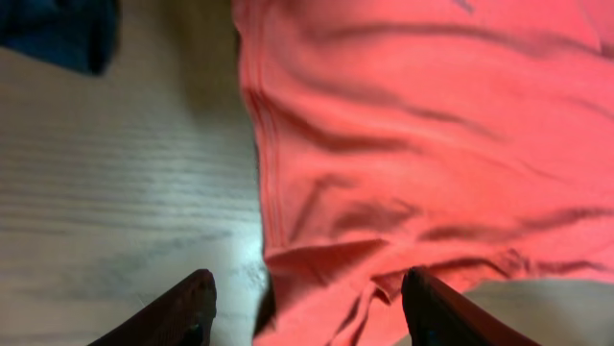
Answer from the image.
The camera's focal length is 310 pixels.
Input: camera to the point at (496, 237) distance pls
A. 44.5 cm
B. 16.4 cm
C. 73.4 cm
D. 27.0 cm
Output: D
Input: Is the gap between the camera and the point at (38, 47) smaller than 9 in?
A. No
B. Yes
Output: B
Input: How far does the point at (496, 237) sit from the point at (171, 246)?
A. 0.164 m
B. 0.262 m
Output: B
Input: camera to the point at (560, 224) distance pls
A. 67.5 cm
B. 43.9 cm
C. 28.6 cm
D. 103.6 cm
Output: C
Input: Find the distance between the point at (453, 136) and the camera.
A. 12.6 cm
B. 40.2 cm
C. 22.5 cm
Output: C
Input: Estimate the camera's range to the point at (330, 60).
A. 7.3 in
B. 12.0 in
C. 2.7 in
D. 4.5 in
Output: A
